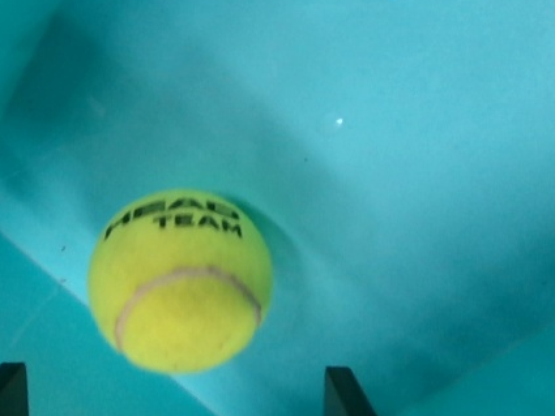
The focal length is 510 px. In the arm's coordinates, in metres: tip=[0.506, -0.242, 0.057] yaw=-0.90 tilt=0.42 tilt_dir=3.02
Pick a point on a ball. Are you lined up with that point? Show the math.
Ball: at (180, 282)
Going straight down, the gripper lands at: (188, 360)
Offset right in the image ≈ -0.003 m
Offset up in the image ≈ 0.029 m
Image right, in the arm's axes = (cos(yaw), sin(yaw)) = (cos(-0.90), sin(-0.90)) = (0.622, -0.783)
Image up, in the arm's axes = (-sin(yaw), cos(yaw)) = (0.783, 0.622)
Move = offset right * image right + offset up * image up = -0.003 * (0.622, -0.783) + 0.029 * (0.783, 0.622) = (0.021, 0.020) m
New position = tip + move = (0.506, -0.242) + (0.021, 0.020) = (0.527, -0.222) m
Length of the move = sqrt(0.021^2 + 0.020^2) = 0.029 m
Lined up (within 0.02 m)? 0.029 >= 0.02, so no
